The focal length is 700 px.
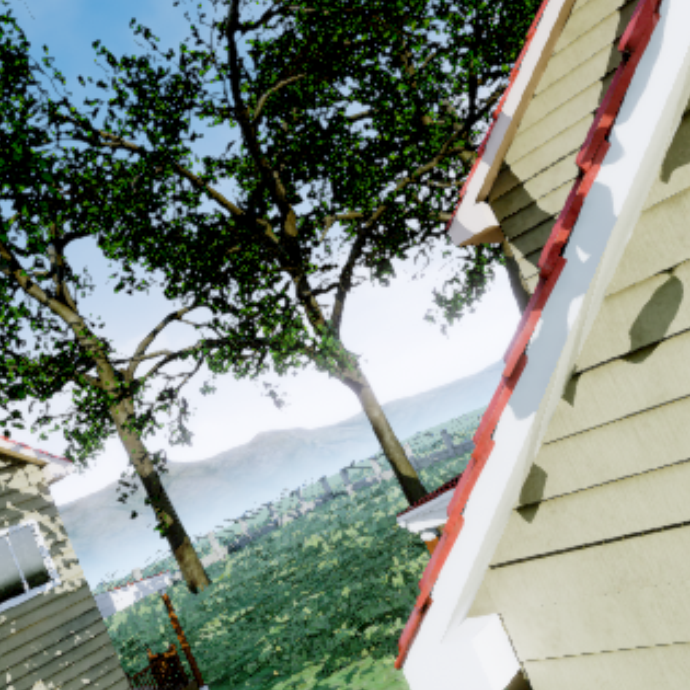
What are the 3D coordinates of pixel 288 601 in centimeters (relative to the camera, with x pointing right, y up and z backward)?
(-199, -893, -2354)

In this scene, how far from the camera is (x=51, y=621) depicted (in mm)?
12900

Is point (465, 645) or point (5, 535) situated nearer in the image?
point (465, 645)

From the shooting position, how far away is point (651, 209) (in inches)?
113

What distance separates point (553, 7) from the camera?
755 centimetres

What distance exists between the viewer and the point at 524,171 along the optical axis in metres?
8.22

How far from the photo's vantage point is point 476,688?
331 centimetres

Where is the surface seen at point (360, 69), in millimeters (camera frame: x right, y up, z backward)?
(475, 9028, -24139)

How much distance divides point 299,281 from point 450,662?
66.3 ft

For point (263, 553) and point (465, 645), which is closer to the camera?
point (465, 645)

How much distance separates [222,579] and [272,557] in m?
2.80

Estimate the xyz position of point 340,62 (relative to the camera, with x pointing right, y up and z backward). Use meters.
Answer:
(-0.17, 8.96, -23.40)

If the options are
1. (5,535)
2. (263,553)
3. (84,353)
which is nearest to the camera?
(5,535)

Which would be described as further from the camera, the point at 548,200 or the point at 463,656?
the point at 548,200

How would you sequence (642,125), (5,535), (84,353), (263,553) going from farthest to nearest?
(263,553) > (84,353) > (5,535) > (642,125)

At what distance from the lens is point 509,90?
7.92m

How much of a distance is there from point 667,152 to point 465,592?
2131mm

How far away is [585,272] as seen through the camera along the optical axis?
2.75 m

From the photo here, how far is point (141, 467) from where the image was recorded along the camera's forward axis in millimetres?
34106

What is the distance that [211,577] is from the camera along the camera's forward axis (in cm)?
3688

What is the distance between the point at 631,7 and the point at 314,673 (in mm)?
13443

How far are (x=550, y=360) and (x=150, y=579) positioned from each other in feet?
53.1

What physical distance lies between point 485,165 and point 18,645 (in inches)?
451
